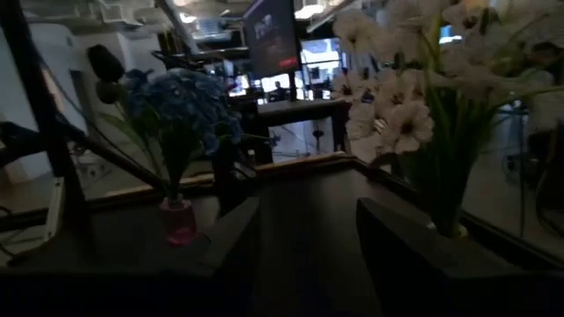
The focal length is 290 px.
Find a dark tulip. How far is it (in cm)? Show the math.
Position in the image: (104, 62)
Opposite edges: (95, 72), (112, 55)
Size in the image = sqrt((112 - 95)**2 + (72 - 55)**2) = 24 px
Real size ~ 3.1 cm
Depth = focal length * real size / size in the image = 290 * 3.1 / 24 = 37.5 cm
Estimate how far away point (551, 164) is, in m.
1.93
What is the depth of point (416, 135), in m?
0.18
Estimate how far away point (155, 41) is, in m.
5.09
